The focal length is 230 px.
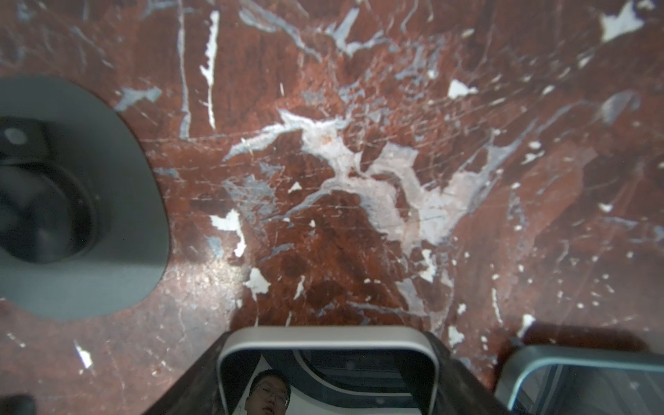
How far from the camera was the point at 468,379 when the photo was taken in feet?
0.22

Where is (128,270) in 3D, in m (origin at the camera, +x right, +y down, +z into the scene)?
(-0.074, 0.022, 0.089)

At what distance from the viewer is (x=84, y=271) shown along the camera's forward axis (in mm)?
90

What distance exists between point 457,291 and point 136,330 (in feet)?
0.42

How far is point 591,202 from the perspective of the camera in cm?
8.3

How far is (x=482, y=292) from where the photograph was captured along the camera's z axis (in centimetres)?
9.1

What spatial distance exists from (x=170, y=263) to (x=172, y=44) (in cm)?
7.0

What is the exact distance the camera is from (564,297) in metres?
0.09

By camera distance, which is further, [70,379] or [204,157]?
[70,379]

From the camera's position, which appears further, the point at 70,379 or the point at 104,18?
the point at 70,379

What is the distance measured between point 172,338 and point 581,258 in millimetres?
163

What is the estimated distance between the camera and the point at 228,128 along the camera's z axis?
0.257 feet

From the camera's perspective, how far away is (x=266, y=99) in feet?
0.25

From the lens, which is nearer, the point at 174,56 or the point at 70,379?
the point at 174,56

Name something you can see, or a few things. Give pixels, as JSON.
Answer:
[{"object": "silver-framed phone", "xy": [327, 359]}]

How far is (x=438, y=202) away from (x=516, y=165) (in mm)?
28

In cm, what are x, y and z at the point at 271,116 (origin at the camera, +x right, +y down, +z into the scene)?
(-1.7, -2.9, 7.8)

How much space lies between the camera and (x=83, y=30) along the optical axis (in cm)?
7.2
